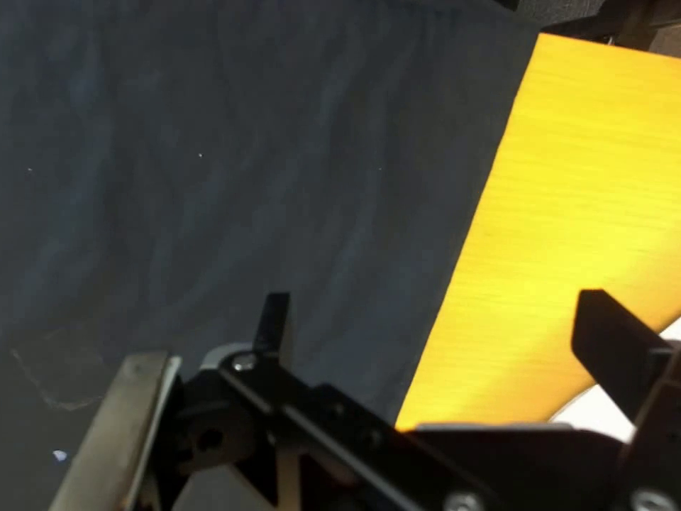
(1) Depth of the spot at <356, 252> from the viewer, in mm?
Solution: 317 millimetres.
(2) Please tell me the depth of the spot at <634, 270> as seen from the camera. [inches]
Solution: 13.4 inches.
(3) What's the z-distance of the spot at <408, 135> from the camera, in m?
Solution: 0.299 metres.
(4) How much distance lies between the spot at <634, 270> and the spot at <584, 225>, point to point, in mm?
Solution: 50 millimetres.
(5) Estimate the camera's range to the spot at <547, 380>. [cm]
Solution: 36.2 centimetres.
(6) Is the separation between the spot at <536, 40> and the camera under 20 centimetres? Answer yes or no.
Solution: No.
